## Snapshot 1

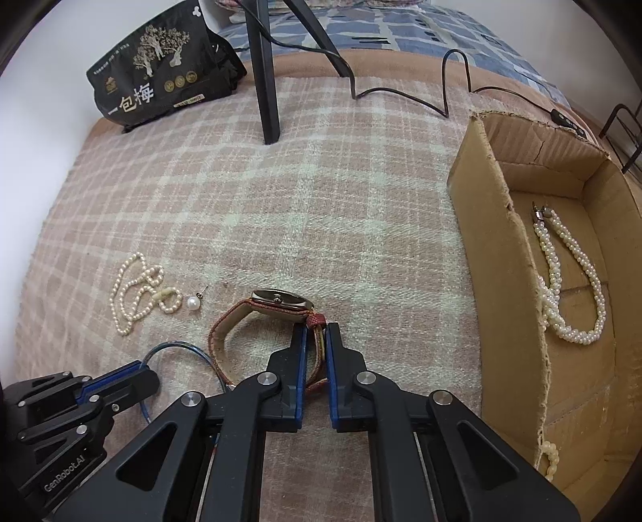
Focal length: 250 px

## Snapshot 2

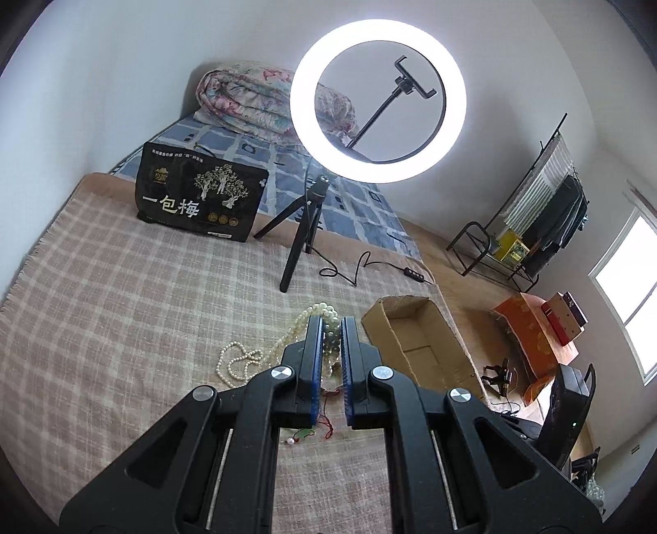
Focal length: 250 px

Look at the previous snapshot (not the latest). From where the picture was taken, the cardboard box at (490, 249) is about 90 mm away.
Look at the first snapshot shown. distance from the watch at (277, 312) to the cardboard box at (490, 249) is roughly 102 mm
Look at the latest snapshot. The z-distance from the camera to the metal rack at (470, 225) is 1834 mm.
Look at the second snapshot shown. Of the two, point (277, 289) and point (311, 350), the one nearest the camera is point (311, 350).
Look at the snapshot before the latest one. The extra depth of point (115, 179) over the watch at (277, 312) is 103 mm.
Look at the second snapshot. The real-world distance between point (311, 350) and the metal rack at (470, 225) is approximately 2112 mm.
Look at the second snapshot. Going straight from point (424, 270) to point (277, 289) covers 524 mm.
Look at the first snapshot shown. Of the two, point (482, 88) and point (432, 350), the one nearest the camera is point (432, 350).
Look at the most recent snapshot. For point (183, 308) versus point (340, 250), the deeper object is point (340, 250).
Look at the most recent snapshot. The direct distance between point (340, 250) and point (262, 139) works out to 699 mm.
